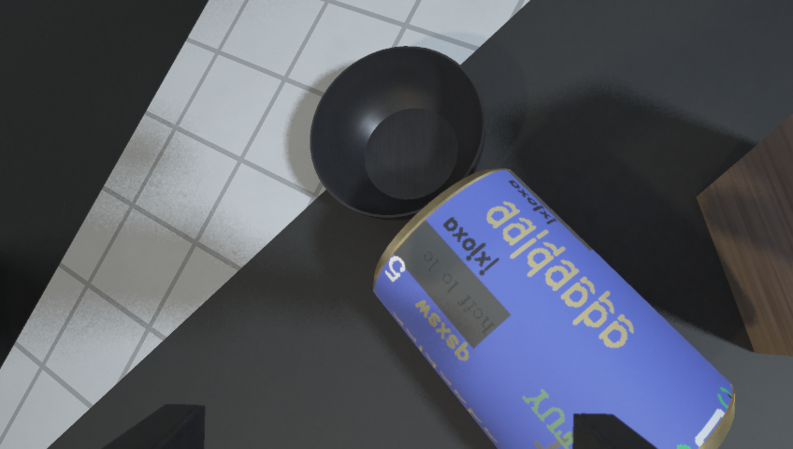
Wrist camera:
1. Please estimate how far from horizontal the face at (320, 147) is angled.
~81 deg
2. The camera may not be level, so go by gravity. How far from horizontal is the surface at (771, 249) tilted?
~90 deg
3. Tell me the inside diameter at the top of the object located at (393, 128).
~80 mm
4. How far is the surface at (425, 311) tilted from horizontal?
~37 deg
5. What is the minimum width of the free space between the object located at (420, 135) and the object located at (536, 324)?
~9 mm
